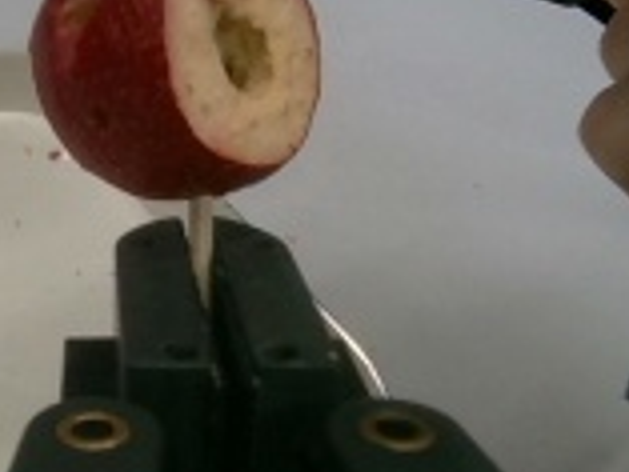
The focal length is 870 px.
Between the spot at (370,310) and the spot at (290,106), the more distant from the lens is the spot at (370,310).
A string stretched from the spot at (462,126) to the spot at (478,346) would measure 11.5cm.
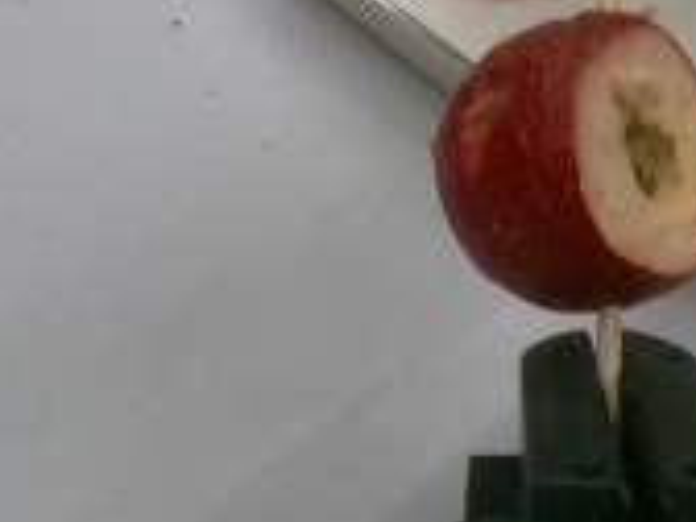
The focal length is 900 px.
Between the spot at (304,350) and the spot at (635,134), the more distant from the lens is the spot at (304,350).
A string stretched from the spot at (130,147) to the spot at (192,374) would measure 5.2cm.
